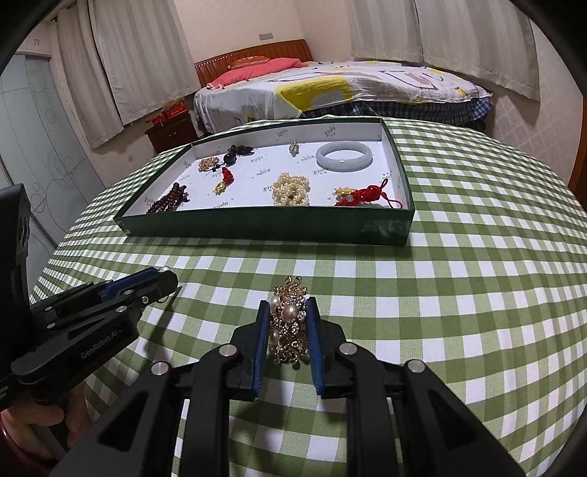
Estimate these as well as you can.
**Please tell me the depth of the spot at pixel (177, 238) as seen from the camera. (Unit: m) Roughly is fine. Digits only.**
0.22

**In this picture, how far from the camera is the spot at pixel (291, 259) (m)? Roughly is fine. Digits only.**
0.16

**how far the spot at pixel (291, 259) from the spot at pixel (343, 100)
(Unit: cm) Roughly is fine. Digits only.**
55

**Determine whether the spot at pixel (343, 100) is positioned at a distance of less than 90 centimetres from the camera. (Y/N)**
Y

